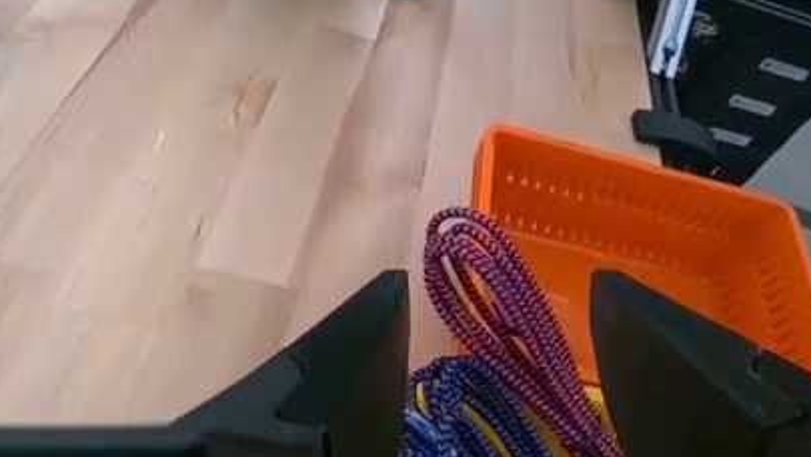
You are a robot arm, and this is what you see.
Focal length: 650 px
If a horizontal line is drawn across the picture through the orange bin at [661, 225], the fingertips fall below it.
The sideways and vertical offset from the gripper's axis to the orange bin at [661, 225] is 95 mm right and 69 mm down.
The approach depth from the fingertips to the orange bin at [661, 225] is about 195 mm.
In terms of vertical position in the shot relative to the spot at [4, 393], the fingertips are further up.
